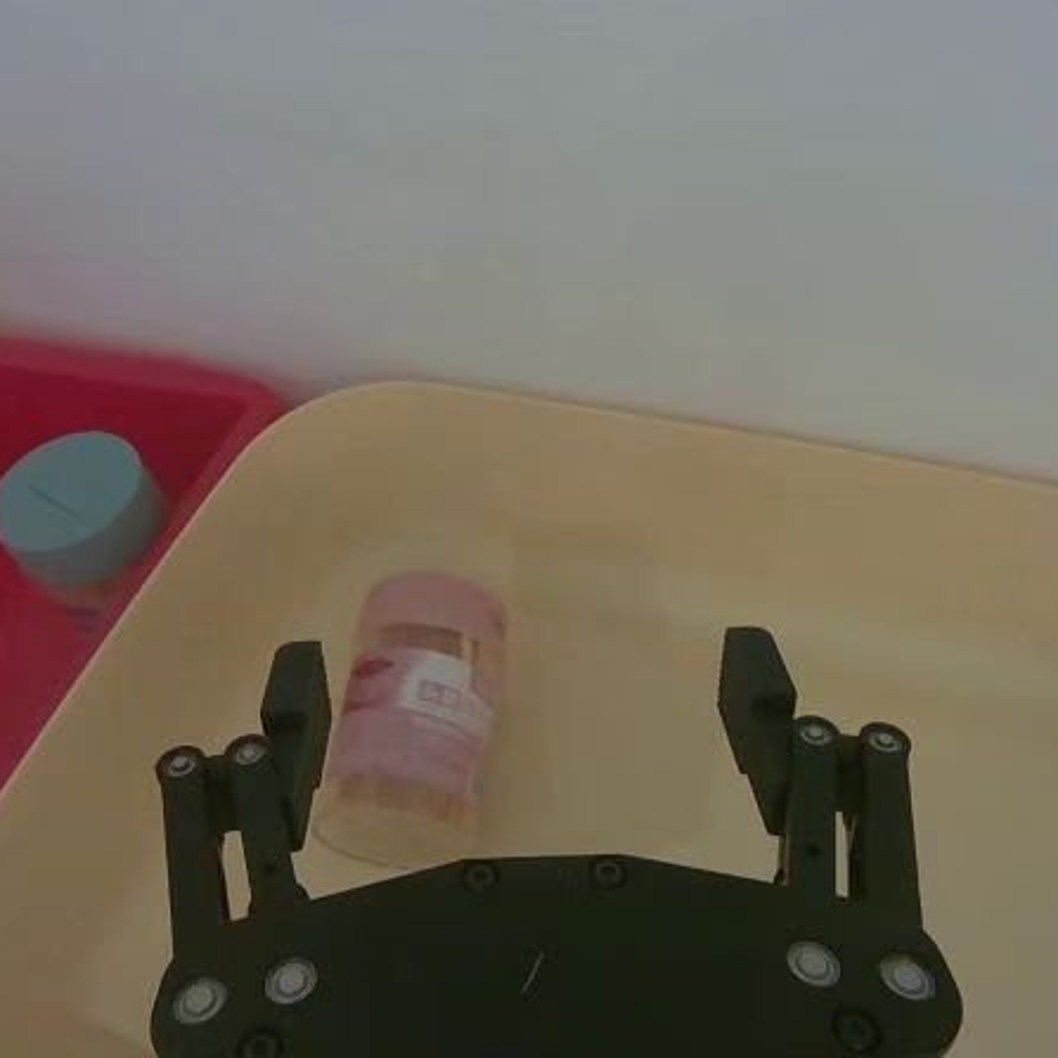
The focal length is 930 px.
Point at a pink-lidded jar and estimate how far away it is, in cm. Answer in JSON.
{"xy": [427, 661], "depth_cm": 27.7}
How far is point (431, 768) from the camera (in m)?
0.26
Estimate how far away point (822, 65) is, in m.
0.20
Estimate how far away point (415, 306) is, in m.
0.32
